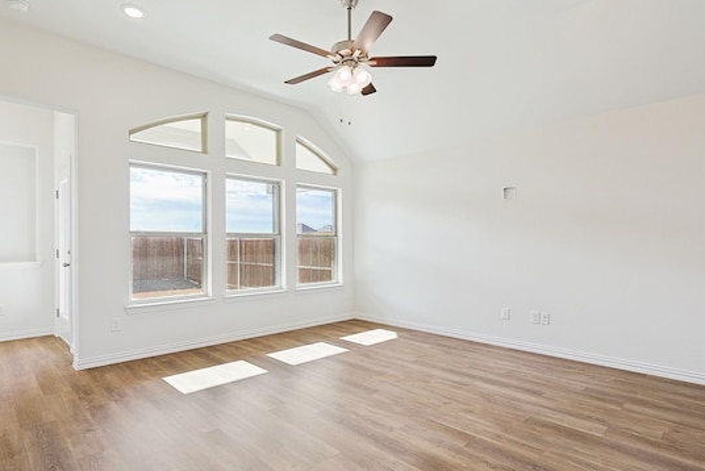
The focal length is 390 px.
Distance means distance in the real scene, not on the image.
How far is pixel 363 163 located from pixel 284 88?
75.1 inches

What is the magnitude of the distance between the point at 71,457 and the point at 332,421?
1613mm

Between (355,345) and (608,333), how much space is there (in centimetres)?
271

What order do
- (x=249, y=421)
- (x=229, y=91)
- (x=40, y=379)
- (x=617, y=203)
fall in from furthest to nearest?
(x=229, y=91) → (x=617, y=203) → (x=40, y=379) → (x=249, y=421)

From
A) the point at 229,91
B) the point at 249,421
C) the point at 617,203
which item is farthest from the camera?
the point at 229,91

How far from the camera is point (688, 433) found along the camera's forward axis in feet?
8.84

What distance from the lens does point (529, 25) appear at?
3501mm

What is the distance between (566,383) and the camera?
3615 mm

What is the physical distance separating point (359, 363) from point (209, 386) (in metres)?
1.52

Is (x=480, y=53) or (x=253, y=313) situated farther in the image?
(x=253, y=313)

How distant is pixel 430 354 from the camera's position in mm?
4459

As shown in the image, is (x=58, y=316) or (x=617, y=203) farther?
(x=58, y=316)

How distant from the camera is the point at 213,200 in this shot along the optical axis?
188 inches

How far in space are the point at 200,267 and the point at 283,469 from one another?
3173 mm

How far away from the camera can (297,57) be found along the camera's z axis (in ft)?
13.5

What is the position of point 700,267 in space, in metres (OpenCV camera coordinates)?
(3.17, 0.30, 3.73)

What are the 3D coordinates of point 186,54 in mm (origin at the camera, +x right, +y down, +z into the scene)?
(-1735, -1873, 4046)

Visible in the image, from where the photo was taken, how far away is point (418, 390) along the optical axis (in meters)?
3.37

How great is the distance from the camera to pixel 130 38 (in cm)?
371

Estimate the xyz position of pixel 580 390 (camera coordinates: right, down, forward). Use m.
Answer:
(1.97, 1.35, 3.46)

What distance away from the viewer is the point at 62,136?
476 cm

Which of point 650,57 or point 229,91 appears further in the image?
point 229,91

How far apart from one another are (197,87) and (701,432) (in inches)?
218
